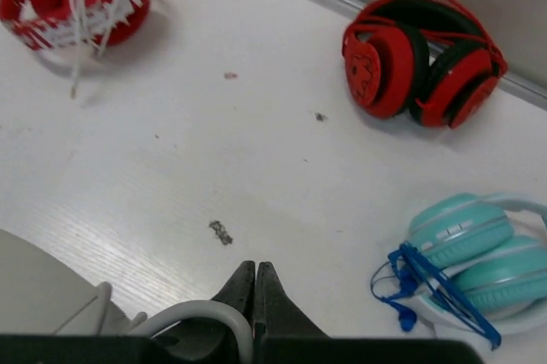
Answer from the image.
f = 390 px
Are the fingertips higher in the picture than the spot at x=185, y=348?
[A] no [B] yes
B
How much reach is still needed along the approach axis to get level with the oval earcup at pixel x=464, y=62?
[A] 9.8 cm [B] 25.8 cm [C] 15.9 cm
B
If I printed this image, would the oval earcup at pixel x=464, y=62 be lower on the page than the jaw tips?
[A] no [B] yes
A
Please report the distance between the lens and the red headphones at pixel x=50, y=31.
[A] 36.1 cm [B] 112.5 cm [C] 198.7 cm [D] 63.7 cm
A
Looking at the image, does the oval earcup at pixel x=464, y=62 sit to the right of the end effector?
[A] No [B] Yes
B
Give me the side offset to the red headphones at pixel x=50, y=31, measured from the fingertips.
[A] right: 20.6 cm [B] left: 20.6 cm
B
